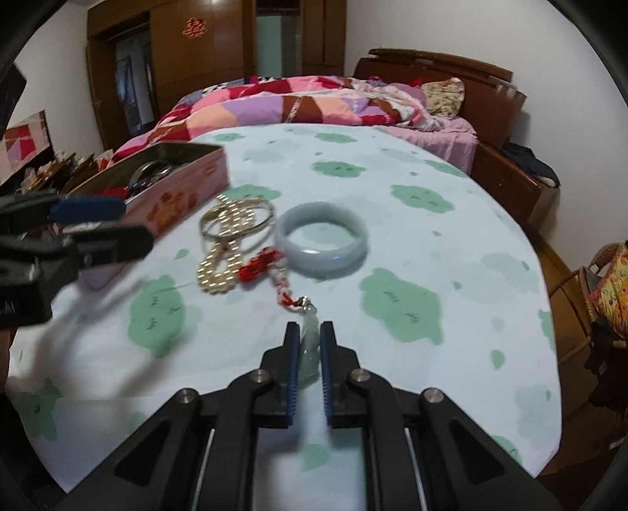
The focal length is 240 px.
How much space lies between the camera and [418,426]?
0.06m

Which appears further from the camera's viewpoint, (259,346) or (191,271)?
(191,271)

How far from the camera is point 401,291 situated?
15.0 cm

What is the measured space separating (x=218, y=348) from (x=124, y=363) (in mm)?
67

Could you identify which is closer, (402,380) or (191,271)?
(402,380)

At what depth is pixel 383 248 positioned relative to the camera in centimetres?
18.1

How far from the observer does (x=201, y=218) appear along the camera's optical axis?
205 mm

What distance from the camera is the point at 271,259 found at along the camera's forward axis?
165mm

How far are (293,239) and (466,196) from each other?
22.1 cm

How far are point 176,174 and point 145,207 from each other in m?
0.04

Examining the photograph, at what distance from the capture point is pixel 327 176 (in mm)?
266

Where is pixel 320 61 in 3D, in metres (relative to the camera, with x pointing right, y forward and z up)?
(0.188, 2.447, 2.901)

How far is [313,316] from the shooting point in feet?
0.45

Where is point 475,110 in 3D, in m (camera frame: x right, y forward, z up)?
(1.145, 1.058, 1.071)

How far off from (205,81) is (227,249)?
11.126 feet

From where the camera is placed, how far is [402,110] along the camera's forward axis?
1.02 meters

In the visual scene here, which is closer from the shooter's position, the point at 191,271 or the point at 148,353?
the point at 148,353

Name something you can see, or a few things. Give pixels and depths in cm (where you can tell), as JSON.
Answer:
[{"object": "jade bangle", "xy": [322, 239]}, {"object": "pale jade pendant", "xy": [308, 354], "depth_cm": 11.6}]
